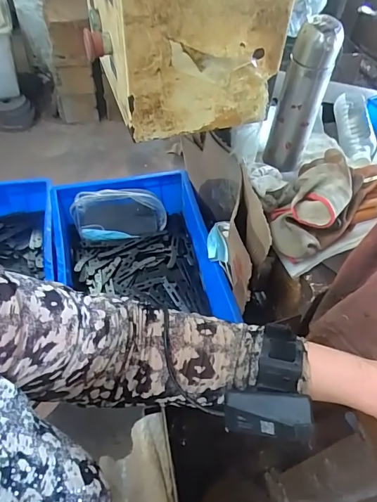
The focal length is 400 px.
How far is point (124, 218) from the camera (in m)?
0.842
